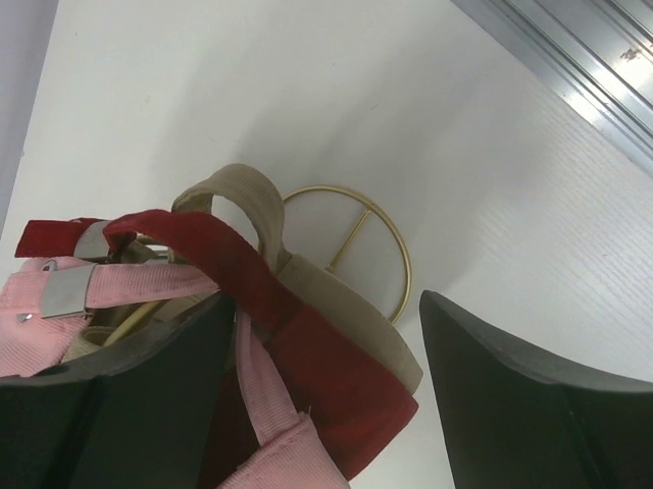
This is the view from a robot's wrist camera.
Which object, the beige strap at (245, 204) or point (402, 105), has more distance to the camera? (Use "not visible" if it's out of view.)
Point (402, 105).

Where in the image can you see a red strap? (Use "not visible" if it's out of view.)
(209, 255)

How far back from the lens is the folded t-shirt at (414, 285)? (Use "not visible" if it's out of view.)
not visible

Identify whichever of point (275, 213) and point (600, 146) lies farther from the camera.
Point (600, 146), by depth.

